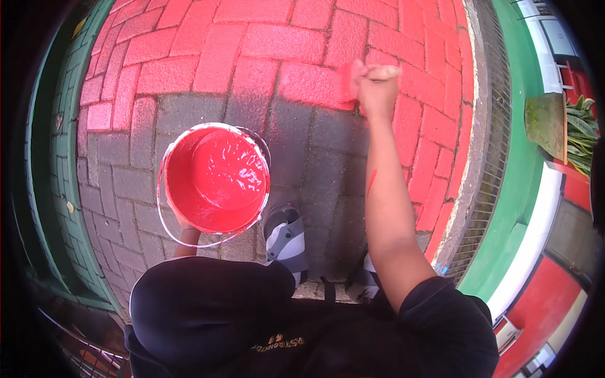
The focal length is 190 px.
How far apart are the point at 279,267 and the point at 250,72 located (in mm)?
482

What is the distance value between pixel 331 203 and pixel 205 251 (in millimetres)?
403

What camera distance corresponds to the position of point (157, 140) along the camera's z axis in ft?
1.30

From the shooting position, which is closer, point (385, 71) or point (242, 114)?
point (385, 71)

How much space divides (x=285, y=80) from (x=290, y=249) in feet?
1.38

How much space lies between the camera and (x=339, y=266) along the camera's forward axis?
0.58 m

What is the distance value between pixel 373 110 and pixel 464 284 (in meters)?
1.23

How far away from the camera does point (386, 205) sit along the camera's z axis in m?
0.30

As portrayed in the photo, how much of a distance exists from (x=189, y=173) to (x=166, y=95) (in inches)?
9.79

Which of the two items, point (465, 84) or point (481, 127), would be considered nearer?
point (465, 84)

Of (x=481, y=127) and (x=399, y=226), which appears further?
(x=481, y=127)

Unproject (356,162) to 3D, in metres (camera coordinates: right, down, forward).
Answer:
(0.123, -0.065, 0.495)

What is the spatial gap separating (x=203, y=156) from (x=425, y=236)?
753 mm

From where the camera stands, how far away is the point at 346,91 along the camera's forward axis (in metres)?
0.41

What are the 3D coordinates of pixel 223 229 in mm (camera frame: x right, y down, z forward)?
(-146, 72, 303)

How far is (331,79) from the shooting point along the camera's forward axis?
0.42m

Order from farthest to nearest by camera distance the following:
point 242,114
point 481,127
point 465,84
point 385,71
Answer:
point 481,127 → point 465,84 → point 242,114 → point 385,71

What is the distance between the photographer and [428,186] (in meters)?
0.57

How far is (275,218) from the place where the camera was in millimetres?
480

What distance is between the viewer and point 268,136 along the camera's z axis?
44.2cm

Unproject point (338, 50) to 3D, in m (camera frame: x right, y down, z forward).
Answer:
(0.072, -0.351, 0.402)

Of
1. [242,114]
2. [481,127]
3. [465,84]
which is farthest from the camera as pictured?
[481,127]

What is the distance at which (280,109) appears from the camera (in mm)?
430
